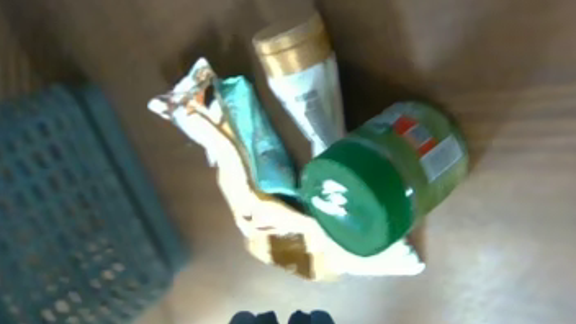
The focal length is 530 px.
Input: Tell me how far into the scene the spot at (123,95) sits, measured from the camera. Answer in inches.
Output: Somewhere near 27.6 in.
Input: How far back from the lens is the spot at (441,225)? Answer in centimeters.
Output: 37.5 cm, roughly.
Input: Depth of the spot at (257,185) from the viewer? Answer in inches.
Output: Its depth is about 17.7 in.
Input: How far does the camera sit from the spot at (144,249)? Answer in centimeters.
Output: 77.5 cm, roughly.
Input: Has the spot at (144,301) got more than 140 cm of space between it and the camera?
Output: no
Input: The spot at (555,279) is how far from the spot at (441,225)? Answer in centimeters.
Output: Estimated: 7.9 cm.
